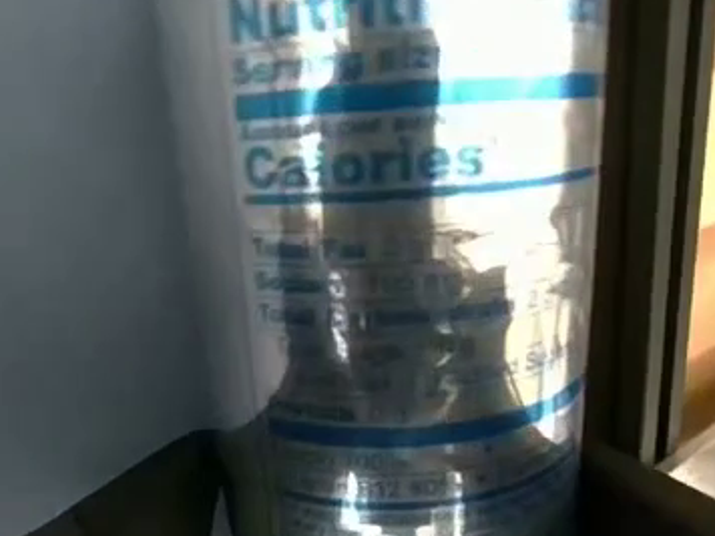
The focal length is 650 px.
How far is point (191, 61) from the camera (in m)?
0.073
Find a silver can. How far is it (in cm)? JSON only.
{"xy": [408, 290], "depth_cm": 7.0}
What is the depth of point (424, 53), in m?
0.063
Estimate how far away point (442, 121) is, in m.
0.065
